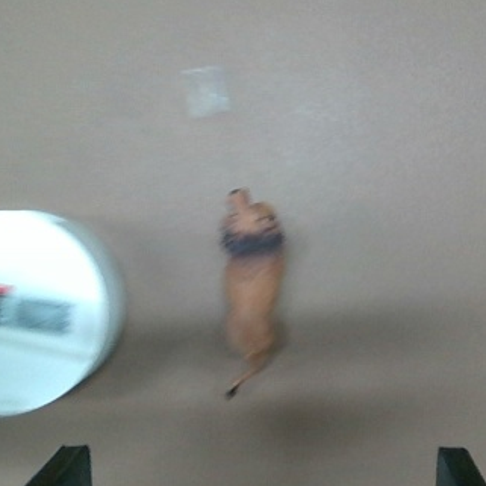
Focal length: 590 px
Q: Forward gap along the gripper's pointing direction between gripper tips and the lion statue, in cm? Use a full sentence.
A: The approach depth from the fingertips to the lion statue is about 15.5 centimeters.
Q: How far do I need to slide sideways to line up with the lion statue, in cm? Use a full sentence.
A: The off-center distance of the lion statue from the gripper centerline is 1.7 centimeters to the left.
